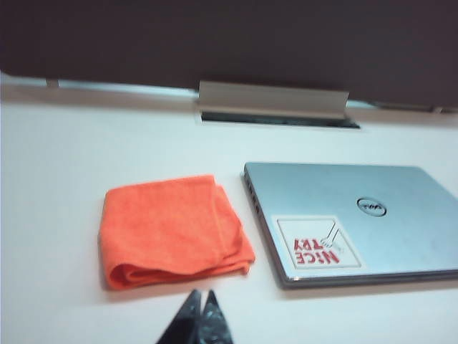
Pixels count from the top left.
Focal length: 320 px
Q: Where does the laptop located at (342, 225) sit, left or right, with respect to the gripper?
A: Right
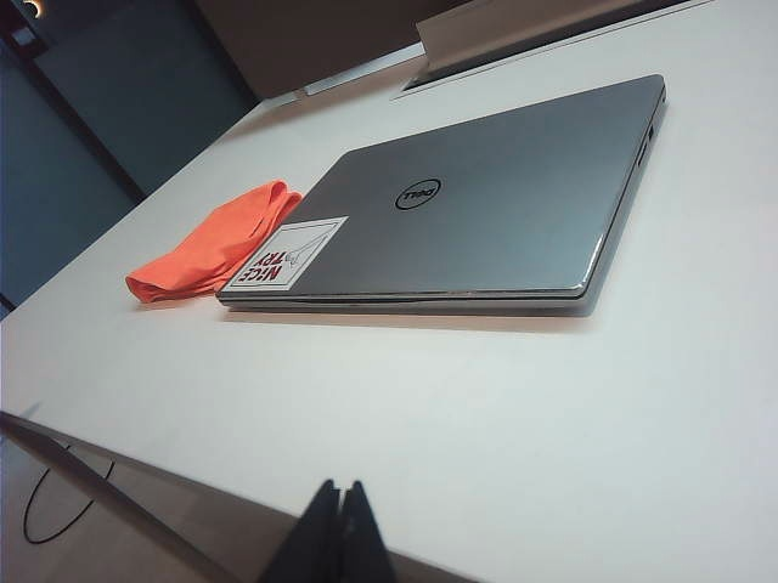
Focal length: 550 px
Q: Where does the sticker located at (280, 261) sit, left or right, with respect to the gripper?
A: Left
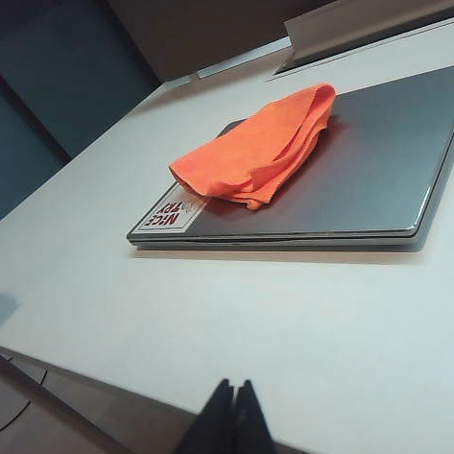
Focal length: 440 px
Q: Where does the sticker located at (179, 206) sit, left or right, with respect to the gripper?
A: Left
